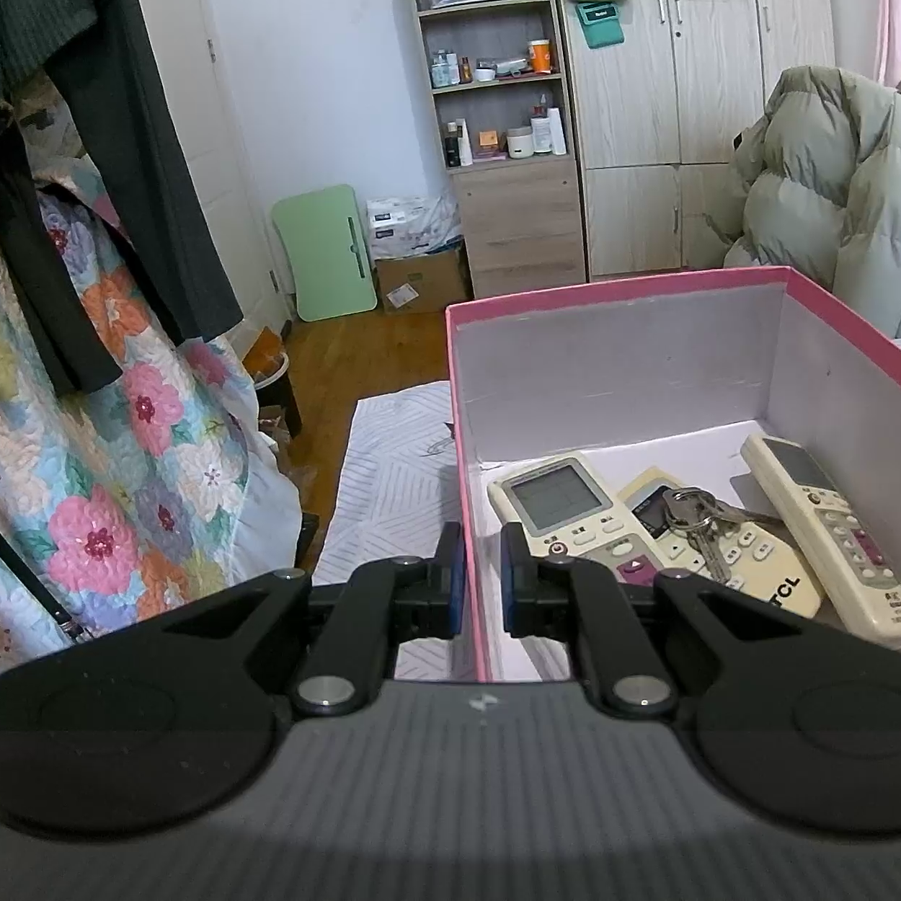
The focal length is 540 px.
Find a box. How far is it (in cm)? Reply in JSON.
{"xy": [435, 281], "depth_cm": 210.9}
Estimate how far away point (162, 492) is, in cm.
81.5
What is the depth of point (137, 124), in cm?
57.4
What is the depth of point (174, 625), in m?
0.069
